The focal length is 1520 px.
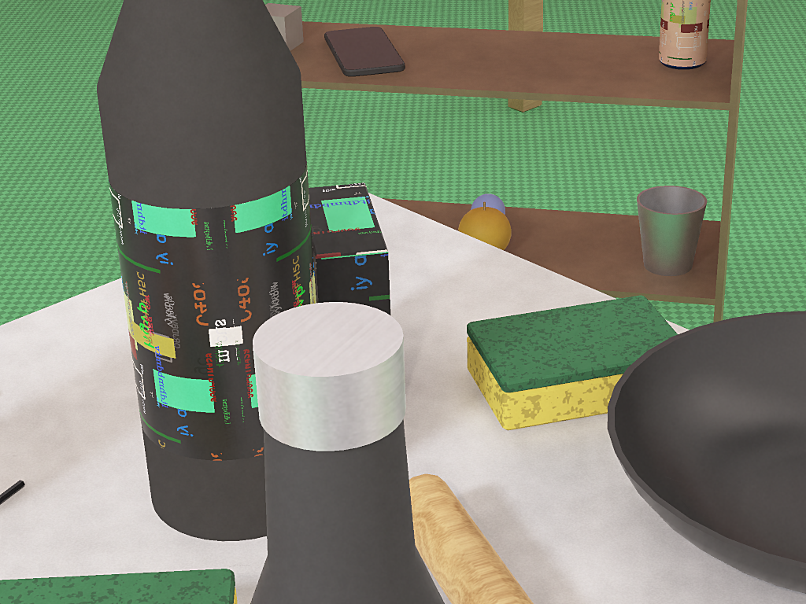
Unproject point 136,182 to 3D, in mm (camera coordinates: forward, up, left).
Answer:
(557, 44, 97)

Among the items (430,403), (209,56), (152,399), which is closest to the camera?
(209,56)

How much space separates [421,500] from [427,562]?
0.026 metres

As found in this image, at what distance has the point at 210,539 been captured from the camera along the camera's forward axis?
0.626 meters

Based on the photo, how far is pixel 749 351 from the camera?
2.255 ft

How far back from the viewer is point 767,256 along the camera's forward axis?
233.3 centimetres

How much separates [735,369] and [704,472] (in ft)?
0.199

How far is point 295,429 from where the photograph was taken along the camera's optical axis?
0.976ft

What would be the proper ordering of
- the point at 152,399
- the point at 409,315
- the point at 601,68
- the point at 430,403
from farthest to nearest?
the point at 601,68 > the point at 409,315 > the point at 430,403 > the point at 152,399

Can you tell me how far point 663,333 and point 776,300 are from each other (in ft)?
5.104

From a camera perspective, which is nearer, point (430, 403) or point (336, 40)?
point (430, 403)

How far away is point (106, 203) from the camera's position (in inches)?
101.81

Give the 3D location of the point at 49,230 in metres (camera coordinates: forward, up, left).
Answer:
(2.499, 0.118, 0.579)

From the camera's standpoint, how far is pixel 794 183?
2568mm

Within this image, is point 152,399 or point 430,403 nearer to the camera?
point 152,399

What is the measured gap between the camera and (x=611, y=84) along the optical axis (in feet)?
5.454

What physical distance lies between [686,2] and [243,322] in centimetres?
118.6

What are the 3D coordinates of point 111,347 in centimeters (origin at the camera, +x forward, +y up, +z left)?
(77.0, -2.3, 14.7)

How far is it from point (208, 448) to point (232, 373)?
36 mm

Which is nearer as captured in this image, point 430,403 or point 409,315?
point 430,403

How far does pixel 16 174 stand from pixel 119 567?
2199 mm

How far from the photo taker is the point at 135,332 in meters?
0.597

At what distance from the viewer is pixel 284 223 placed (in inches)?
22.57
